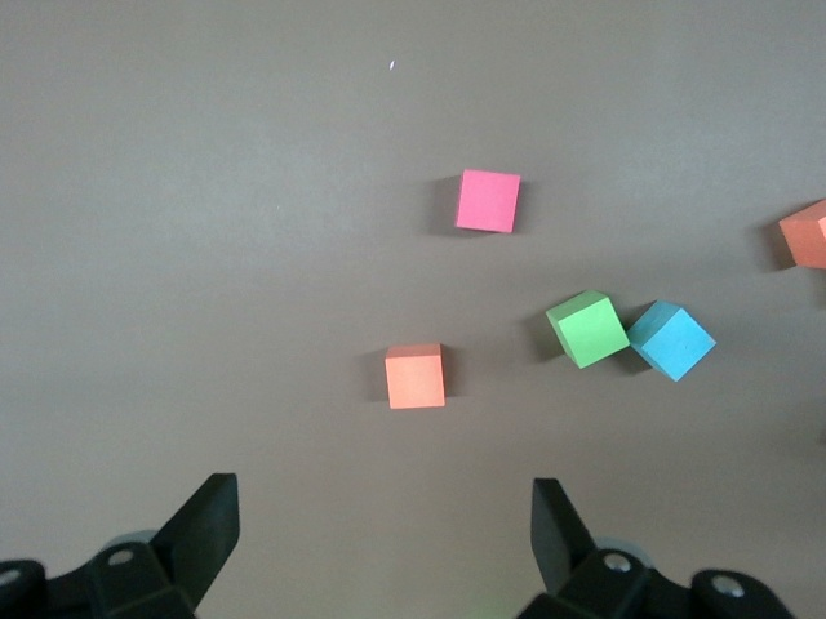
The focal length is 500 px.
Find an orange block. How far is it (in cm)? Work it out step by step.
Position in the image: (414, 377)
Edge pixels: (412, 346), (416, 408)
Size in pixels = √((416 − 412)² + (408 − 346)²) = 62 px
True size ≈ 7.1 cm
Depth = focal length × true size / size in pixels = 500 × 7.1 / 62 = 57.3 cm
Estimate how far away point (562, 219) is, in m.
0.59
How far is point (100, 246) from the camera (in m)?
0.60
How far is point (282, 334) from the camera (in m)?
0.62
